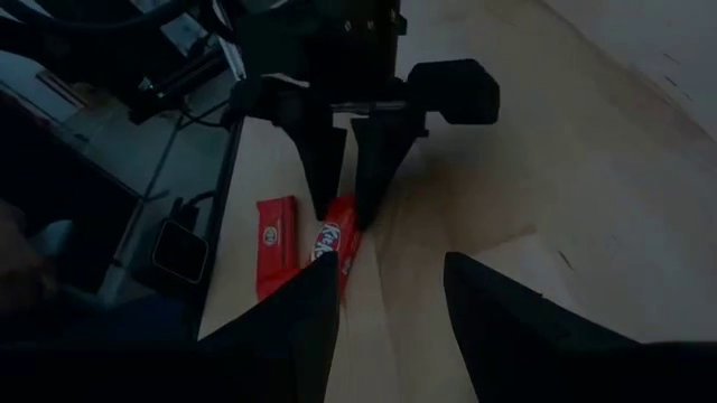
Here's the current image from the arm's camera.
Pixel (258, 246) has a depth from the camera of 28.4 cm.
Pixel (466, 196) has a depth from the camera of 22.6 cm.
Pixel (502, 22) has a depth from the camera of 32.1 cm.
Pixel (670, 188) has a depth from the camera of 17.3 cm.
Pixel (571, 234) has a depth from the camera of 18.1 cm.
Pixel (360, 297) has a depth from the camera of 21.8 cm.
